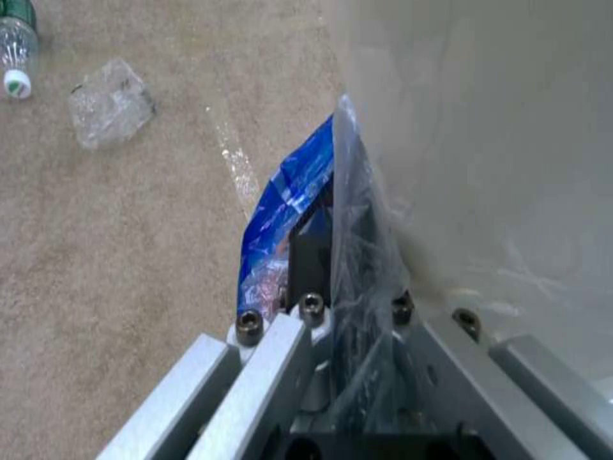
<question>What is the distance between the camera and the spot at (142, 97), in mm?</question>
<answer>546 millimetres</answer>
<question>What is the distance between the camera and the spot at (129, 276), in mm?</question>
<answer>450 millimetres</answer>
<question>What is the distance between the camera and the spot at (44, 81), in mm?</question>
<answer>559 millimetres</answer>
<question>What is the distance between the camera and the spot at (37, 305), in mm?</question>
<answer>410 millimetres</answer>
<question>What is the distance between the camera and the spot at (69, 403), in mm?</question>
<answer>375 millimetres</answer>
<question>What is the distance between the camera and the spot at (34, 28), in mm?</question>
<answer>558 millimetres</answer>
